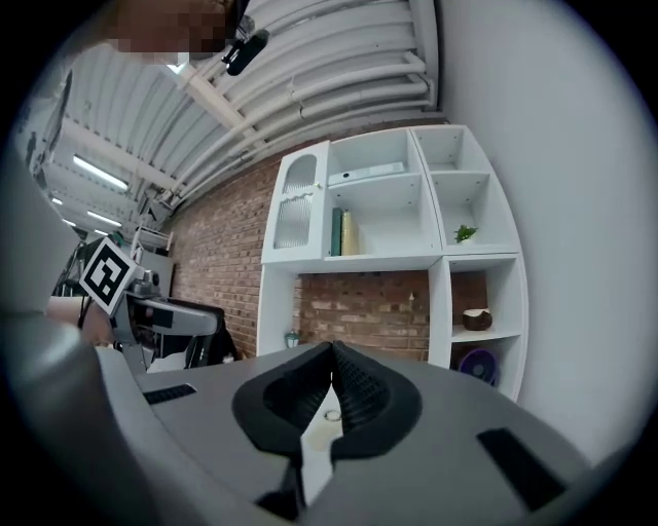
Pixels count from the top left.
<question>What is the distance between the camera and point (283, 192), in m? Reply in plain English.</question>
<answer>The range from the camera to point (283, 192) is 0.741 metres.</answer>
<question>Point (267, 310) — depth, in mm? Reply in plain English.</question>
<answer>Along the camera's viewing axis, point (267, 310) is 680 millimetres out.</answer>
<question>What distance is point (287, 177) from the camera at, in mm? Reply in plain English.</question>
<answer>Looking through the camera, point (287, 177) is about 766 millimetres away.</answer>
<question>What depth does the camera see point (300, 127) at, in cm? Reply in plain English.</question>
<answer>The depth of point (300, 127) is 118.8 centimetres.</answer>
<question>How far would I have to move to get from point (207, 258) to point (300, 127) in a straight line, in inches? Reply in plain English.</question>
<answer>The actual distance between point (207, 258) and point (300, 127) is close to 66.5 inches.</answer>
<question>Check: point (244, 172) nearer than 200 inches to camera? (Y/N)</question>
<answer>Y</answer>
